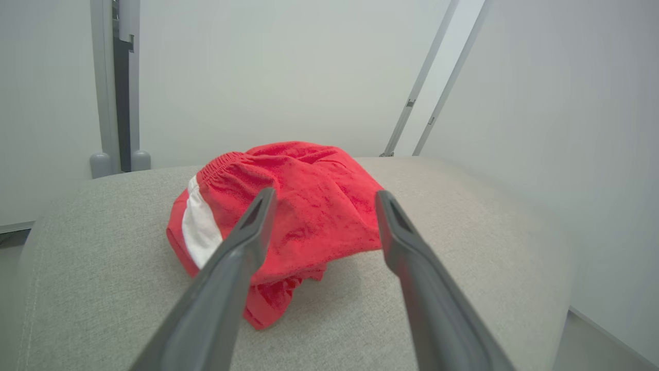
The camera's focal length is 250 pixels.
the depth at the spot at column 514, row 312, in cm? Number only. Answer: 31.1
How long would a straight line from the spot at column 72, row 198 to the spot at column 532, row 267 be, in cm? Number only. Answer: 69.9
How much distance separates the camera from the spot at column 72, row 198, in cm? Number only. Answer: 30.7
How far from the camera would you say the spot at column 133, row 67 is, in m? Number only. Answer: 0.508
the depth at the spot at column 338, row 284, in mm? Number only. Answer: 259
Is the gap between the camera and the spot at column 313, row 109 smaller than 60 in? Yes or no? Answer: Yes
